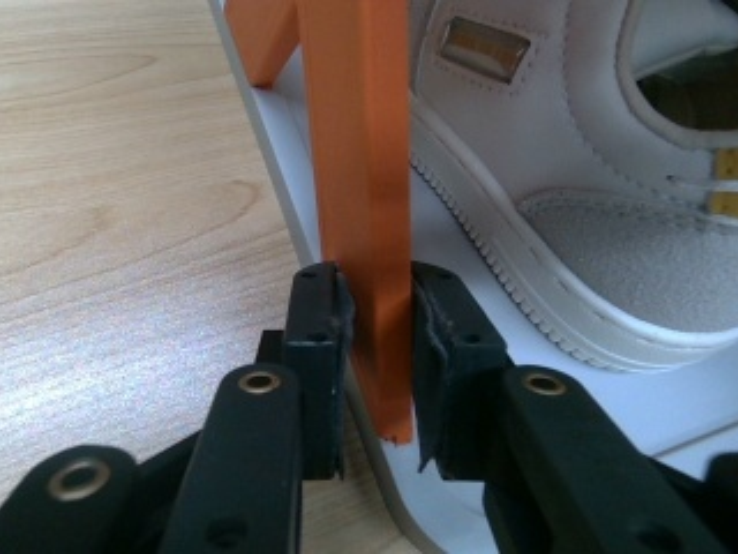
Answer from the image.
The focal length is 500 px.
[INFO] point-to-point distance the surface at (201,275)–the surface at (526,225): 8.3 centimeters
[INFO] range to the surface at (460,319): 7.8 centimeters
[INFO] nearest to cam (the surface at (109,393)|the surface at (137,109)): the surface at (109,393)
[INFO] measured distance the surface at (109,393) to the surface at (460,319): 8.1 centimeters
